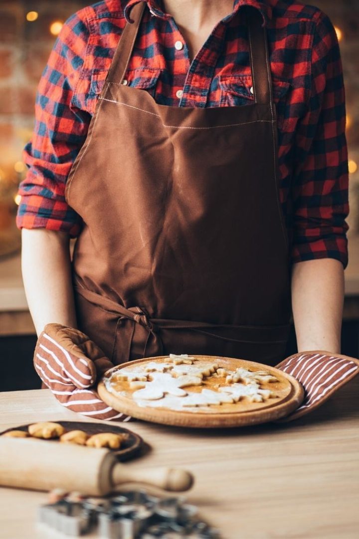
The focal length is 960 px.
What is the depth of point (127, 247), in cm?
146.6
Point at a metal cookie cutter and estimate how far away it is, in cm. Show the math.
Location: (65, 517)
Edge pixels: (39, 510), (89, 523)
Apparent span = √((89 − 39)² + (523 − 510)²) = 52 px
True span ≈ 5.3 cm
Depth = focal length × true span / apparent span = 960 × 5.3 / 52 = 97.8 cm
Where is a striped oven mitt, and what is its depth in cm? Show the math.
Location: (74, 371)
Edge pixels: (46, 325), (106, 419)
Apparent span = √((106 − 46)² + (419 − 325)²) = 112 px
True span ≈ 14.6 cm
Depth = focal length × true span / apparent span = 960 × 14.6 / 112 = 125.1 cm
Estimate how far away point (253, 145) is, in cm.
145.2
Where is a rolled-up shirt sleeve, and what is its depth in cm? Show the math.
Location: (322, 156)
Edge pixels: (315, 258), (326, 17)
Apparent span = √((326 − 315)² + (258 − 17)²) = 241 px
True span ≈ 38.3 cm
Depth = focal length × true span / apparent span = 960 × 38.3 / 241 = 152.6 cm
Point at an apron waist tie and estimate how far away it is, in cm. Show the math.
Location: (181, 324)
Edge pixels: (76, 290), (285, 341)
Apparent span = √((285 − 76)² + (341 − 290)²) = 215 px
True span ≈ 33.3 cm
Depth = focal length × true span / apparent span = 960 × 33.3 / 215 = 148.7 cm
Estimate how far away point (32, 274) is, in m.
1.487
